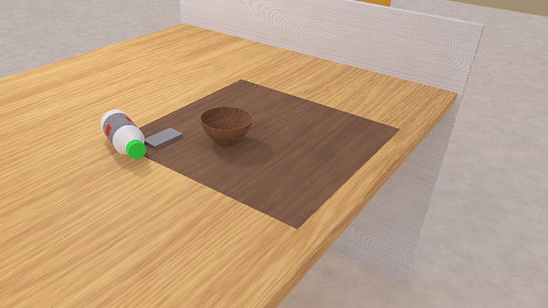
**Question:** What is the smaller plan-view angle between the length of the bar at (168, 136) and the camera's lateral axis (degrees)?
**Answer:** 51 degrees

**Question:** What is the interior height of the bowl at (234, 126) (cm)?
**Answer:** 4 centimeters

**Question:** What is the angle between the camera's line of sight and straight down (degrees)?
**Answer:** 59 degrees

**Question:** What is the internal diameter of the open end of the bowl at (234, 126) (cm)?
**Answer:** 9 centimeters

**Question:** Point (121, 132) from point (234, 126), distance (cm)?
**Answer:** 21 centimeters

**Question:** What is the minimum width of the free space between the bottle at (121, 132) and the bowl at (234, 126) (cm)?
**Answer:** 10 centimeters

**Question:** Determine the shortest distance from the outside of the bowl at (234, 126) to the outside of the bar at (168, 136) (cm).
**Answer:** 5 centimeters

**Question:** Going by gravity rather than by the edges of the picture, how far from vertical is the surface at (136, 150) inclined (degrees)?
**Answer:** 0 degrees

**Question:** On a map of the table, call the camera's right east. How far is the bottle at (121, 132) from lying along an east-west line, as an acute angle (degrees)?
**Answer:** 56 degrees

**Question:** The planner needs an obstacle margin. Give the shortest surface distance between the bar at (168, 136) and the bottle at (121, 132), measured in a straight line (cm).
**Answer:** 1 centimeter

